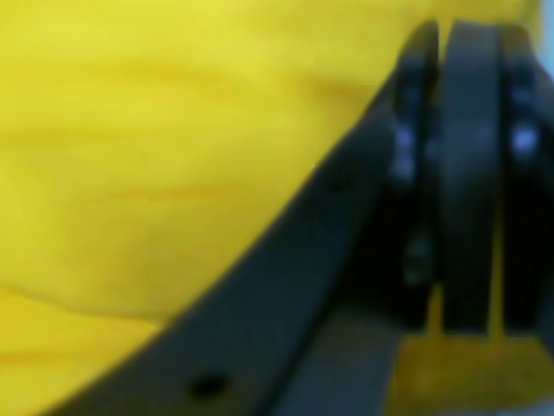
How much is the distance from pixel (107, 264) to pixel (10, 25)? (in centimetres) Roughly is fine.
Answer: ~6 centimetres
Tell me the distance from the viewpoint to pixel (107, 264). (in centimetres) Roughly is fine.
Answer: ~18 centimetres
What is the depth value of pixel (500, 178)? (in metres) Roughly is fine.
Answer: ~0.09 metres
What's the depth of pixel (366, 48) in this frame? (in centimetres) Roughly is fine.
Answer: ~16 centimetres
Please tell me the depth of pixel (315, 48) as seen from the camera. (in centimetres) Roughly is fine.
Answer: ~16 centimetres
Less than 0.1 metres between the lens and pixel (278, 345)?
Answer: yes
